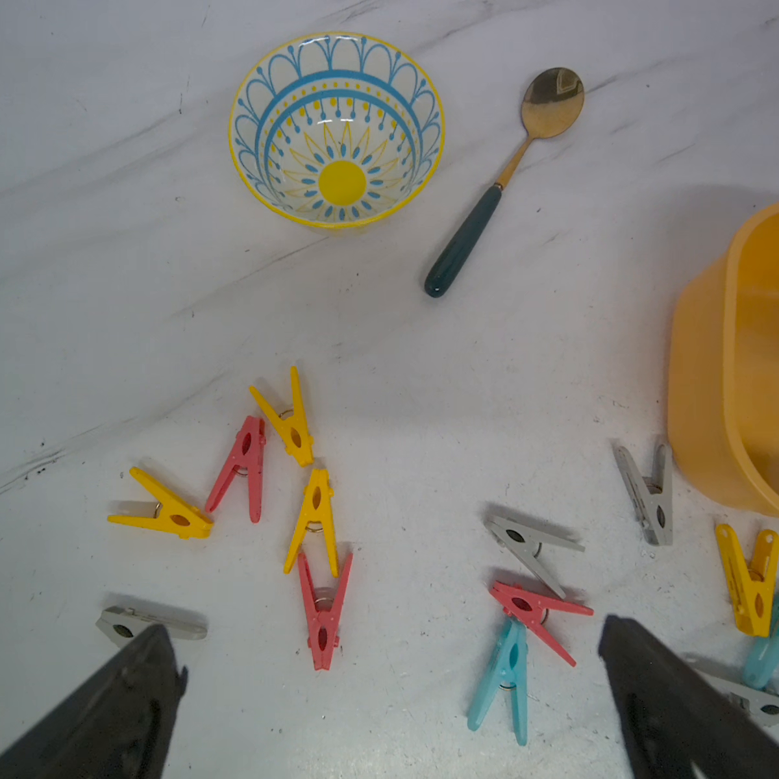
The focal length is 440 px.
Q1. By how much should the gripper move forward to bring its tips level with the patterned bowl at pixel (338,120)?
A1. 26.6 centimetres

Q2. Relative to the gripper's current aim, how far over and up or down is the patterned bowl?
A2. left: 2.3 centimetres, up: 10.7 centimetres

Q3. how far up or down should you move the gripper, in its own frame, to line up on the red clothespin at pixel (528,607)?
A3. down: 12.1 centimetres

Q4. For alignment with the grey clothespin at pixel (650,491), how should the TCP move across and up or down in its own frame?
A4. right: 16.2 centimetres, down: 7.7 centimetres

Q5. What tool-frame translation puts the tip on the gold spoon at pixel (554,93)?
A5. right: 12.3 centimetres, up: 12.3 centimetres, forward: 28.8 centimetres

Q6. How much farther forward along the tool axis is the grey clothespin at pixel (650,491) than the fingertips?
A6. 14.1 centimetres

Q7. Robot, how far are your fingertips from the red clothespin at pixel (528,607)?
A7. 18.0 centimetres

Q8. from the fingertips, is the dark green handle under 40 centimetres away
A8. yes

